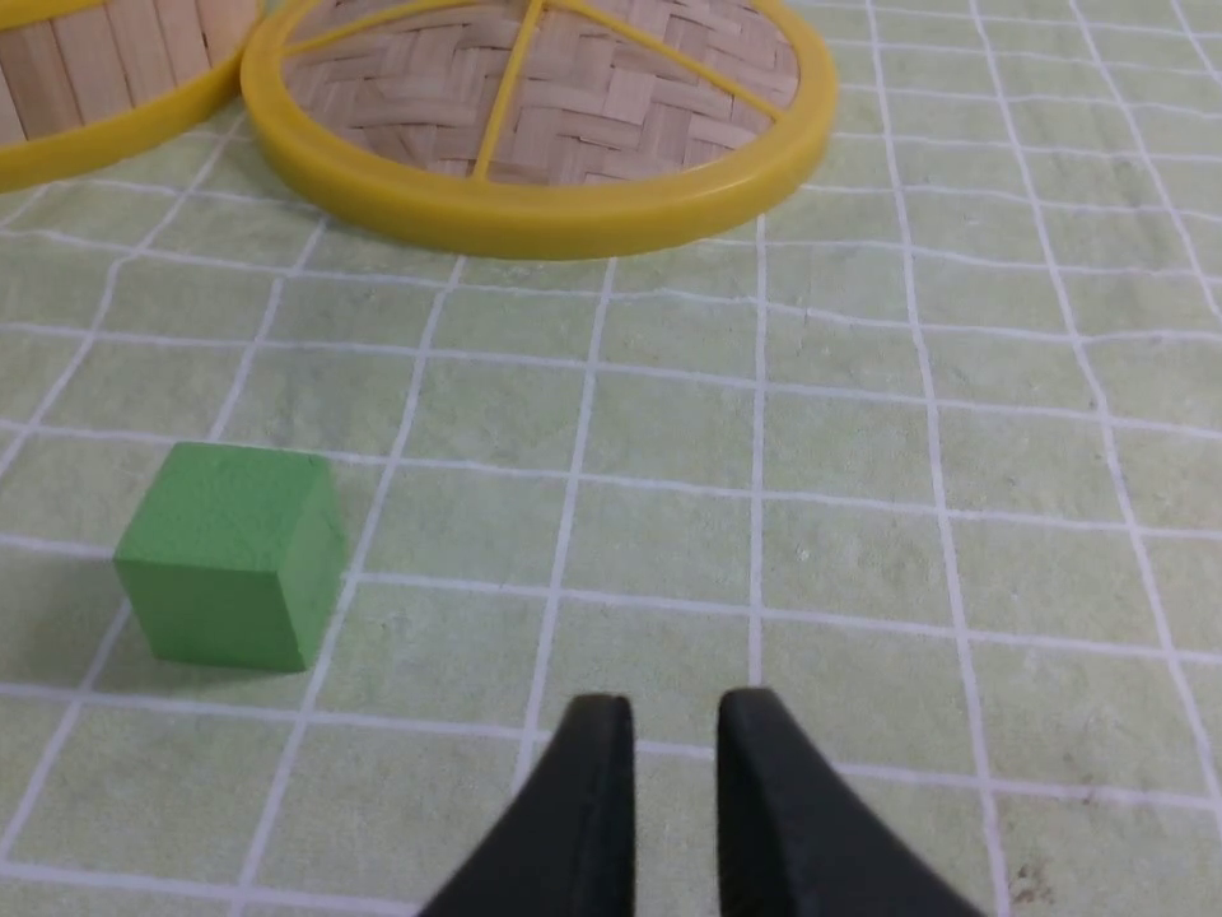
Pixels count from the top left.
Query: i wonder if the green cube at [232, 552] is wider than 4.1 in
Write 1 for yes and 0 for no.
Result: 0
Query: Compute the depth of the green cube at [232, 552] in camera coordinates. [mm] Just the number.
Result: 234
